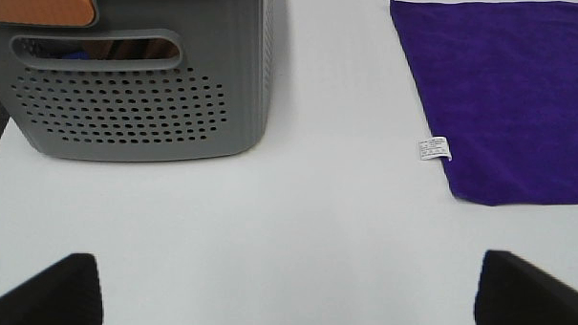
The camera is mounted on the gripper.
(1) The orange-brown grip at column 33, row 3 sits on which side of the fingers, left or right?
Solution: Hmm, left.
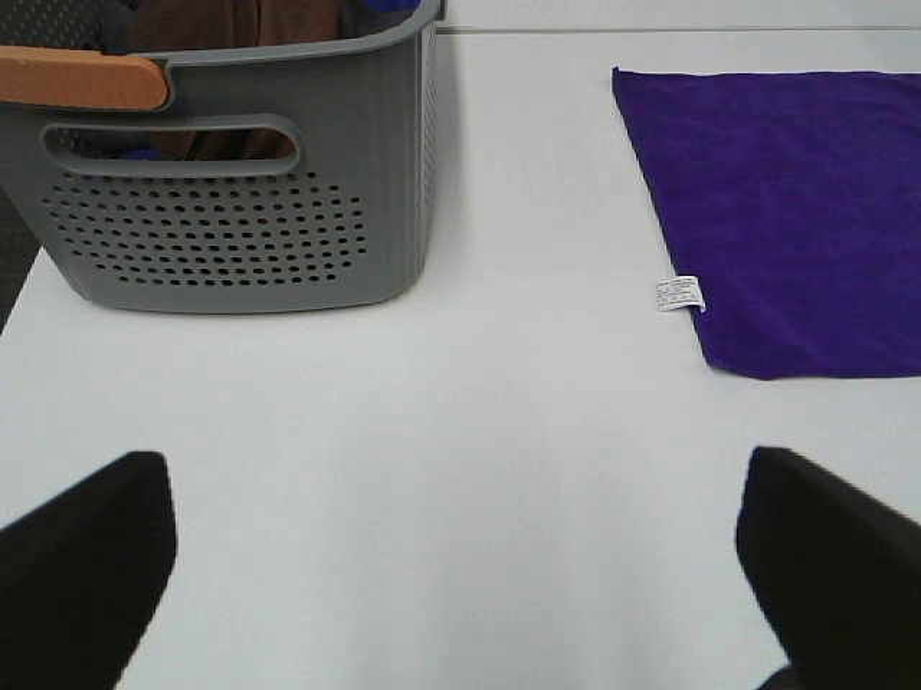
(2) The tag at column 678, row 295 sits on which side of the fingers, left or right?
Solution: Hmm, right.
